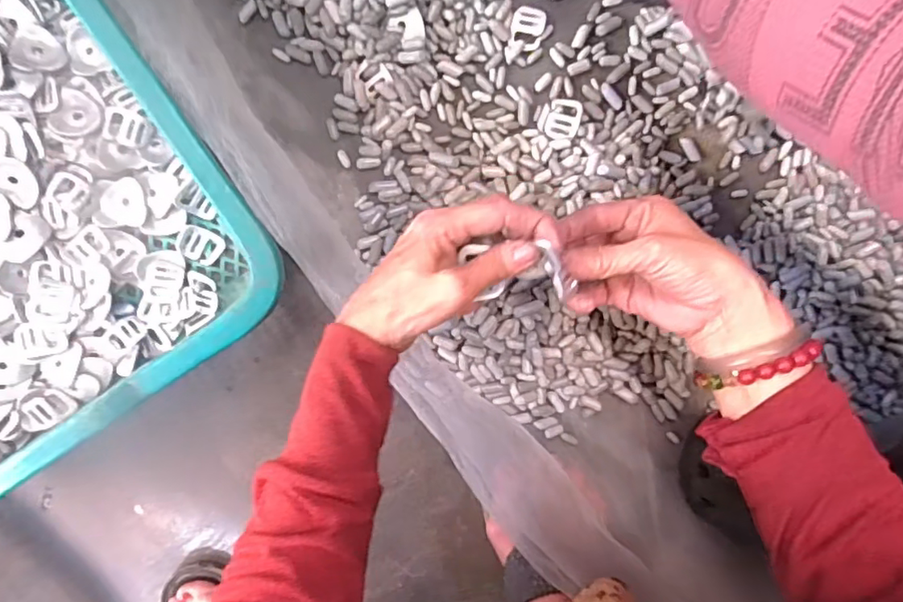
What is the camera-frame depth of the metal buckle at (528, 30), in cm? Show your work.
Opposite edges: (527, 6), (527, 50)
Actual size parallel to the image plane: about 3.6 cm
Size in the image = 50 - 6 = 44 px
Focal length: about 560 px
Depth = focal length * actual size / size in the image = 560 * 3.6 / 44 = 45.8 cm
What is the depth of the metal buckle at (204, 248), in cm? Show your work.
Opposite edges: (182, 231), (219, 258)
Actual size parallel to the image plane: about 3.6 cm
Size in the image = sqrt((219 - 182)^2 + (258 - 231)^2) = 46 px
Depth = focal length * actual size / size in the image = 560 * 3.6 / 46 = 43.8 cm
